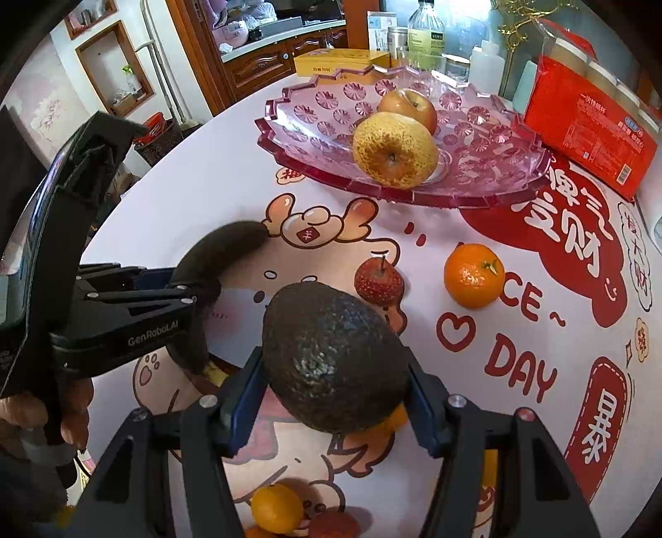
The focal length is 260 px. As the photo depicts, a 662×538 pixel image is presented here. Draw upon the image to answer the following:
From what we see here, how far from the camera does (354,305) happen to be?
0.329 feet

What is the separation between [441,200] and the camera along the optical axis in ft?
0.410

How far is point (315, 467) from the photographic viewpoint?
0.133m

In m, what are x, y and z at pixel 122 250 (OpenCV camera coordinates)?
(-0.272, -0.045, 0.243)

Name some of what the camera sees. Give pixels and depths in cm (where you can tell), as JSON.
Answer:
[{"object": "apple", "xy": [409, 105], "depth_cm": 20.0}, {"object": "dark avocado", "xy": [335, 355], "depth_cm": 8.4}, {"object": "small red fruit", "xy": [379, 282], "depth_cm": 15.7}, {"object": "mandarin", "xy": [474, 275], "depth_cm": 14.3}, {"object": "pink glass fruit tray", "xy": [314, 111]}, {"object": "red package", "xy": [587, 137]}]

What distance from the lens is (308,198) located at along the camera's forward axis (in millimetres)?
229

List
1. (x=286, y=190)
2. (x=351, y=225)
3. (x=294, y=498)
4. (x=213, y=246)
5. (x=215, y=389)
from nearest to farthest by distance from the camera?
1. (x=294, y=498)
2. (x=215, y=389)
3. (x=213, y=246)
4. (x=351, y=225)
5. (x=286, y=190)

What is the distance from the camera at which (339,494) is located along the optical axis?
4.81 inches

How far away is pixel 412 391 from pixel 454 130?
298mm

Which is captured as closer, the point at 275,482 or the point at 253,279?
the point at 275,482

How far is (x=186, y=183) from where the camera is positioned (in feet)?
0.899

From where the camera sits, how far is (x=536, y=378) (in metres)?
0.135

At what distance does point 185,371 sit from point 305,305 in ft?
0.458

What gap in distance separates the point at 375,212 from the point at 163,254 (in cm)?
21.9

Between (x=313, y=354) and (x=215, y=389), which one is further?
(x=215, y=389)

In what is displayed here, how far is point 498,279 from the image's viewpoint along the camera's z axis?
0.138 m

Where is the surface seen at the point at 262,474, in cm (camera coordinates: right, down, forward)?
(-4.7, 12.9, 13.2)

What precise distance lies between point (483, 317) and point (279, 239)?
6.92 inches
